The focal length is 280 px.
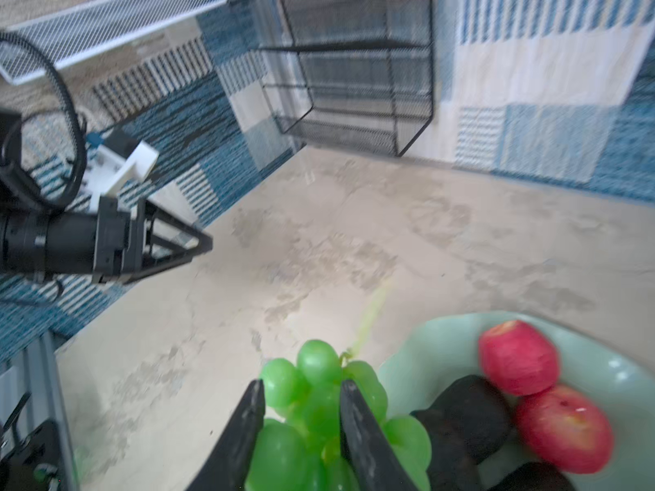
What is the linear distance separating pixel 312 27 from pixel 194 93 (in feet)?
0.94

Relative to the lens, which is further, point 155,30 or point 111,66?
point 155,30

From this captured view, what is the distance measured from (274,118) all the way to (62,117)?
0.47 meters

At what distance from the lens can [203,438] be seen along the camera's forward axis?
1.054 feet

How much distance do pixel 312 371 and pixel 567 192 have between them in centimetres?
51.7

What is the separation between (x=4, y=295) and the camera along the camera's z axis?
0.45m

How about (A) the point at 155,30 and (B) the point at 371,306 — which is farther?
(A) the point at 155,30

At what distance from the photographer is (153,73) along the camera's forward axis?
0.52 metres

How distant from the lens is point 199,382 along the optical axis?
0.37 metres

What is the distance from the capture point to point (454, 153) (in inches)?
22.50

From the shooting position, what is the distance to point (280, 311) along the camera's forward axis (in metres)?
0.42

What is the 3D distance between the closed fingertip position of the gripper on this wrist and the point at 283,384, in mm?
13

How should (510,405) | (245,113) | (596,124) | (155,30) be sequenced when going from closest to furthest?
(510,405) → (596,124) → (155,30) → (245,113)

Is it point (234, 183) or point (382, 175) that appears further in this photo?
point (234, 183)

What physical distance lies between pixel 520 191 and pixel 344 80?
0.40 metres

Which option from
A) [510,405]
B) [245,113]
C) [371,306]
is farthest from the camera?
[245,113]

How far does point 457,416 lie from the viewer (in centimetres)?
24.7

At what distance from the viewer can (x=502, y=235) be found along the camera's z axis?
426 millimetres

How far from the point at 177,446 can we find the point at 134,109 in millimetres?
551

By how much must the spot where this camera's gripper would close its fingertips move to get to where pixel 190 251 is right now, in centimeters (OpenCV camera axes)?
(-13.0, -4.4, 17.3)

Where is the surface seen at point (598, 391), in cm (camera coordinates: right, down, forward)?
(21.9, 11.1, 24.8)

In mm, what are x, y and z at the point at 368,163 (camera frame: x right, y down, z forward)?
(90, -176, 640)

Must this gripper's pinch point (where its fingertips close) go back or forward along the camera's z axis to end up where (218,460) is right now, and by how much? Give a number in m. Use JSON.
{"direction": "back", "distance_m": 0.033}

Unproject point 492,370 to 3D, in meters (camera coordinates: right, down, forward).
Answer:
(0.141, 0.101, 0.254)

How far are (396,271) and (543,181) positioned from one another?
30.8 cm

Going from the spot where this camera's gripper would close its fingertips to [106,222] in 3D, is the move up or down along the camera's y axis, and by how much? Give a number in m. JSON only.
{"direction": "up", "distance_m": 0.067}

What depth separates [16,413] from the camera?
1.155ft
